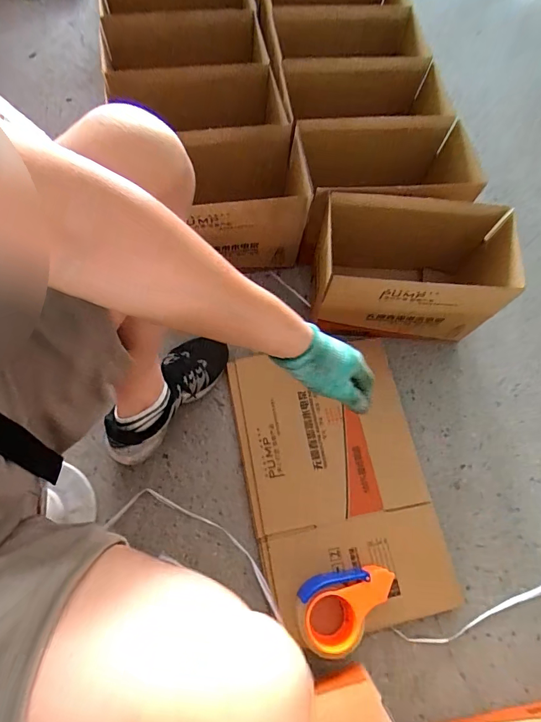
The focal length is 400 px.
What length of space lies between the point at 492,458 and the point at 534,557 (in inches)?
7.17

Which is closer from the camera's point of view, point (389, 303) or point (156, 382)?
point (156, 382)

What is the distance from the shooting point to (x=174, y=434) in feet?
2.510

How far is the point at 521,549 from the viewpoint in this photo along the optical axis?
73.7 cm

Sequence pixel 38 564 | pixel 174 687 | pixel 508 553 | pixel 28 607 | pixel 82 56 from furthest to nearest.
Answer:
pixel 82 56 → pixel 508 553 → pixel 38 564 → pixel 28 607 → pixel 174 687

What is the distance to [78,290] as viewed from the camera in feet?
1.060

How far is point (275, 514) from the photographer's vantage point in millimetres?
705

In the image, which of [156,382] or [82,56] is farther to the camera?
[82,56]

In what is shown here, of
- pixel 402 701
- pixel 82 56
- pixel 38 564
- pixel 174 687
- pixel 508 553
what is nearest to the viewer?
pixel 174 687

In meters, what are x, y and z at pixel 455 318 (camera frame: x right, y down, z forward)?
(0.360, -0.082, 0.781)

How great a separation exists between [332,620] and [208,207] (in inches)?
28.22

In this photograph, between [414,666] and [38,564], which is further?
[414,666]

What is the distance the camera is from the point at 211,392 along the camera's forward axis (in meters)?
0.812

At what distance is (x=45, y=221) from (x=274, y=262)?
655 millimetres

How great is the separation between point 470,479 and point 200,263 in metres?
0.699

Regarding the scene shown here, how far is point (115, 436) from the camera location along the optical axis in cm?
65.1

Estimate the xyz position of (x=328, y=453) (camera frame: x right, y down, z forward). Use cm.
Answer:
(11.0, 17.3, 75.5)

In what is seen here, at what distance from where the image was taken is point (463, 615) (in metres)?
0.687

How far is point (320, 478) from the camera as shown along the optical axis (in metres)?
0.733

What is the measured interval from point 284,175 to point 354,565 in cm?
72.6

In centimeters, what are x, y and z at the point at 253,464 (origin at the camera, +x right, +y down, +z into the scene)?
(-3.2, 19.2, 74.1)

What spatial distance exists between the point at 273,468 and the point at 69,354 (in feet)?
1.416

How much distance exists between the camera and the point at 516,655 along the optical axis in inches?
26.17
